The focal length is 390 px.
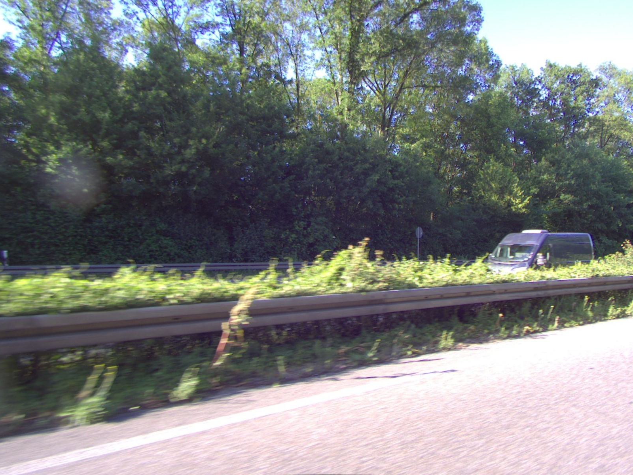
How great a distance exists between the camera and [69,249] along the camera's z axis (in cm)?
1780

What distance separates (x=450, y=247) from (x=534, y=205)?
38.7 feet

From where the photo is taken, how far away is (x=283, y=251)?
2335 centimetres

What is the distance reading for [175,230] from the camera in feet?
67.3

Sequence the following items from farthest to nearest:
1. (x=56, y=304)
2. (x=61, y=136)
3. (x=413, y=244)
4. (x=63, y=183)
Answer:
(x=413, y=244) > (x=63, y=183) > (x=61, y=136) > (x=56, y=304)

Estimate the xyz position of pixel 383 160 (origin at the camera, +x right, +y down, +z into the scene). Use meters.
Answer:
(4.58, -4.98, 26.23)

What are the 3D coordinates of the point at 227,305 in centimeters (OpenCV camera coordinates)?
(-86, 64, 383)

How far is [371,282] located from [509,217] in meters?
32.7

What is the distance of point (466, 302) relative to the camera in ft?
22.4

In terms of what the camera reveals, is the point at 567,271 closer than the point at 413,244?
Yes

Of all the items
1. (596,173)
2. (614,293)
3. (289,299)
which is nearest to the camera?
(289,299)

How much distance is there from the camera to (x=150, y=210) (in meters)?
19.9

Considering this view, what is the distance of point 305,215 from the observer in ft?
80.5

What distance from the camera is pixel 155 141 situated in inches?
733

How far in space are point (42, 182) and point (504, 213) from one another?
35771 millimetres

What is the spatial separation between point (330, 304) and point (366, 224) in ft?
69.4

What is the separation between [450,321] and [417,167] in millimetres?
24342

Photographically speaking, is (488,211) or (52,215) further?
(488,211)

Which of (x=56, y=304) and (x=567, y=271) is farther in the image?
(x=567, y=271)

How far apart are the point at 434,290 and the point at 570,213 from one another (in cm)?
4036

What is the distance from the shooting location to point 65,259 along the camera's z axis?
17.8 metres

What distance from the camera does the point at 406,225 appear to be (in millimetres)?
29279

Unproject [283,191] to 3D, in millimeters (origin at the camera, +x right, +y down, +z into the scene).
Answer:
(-2002, -2723, 24273)
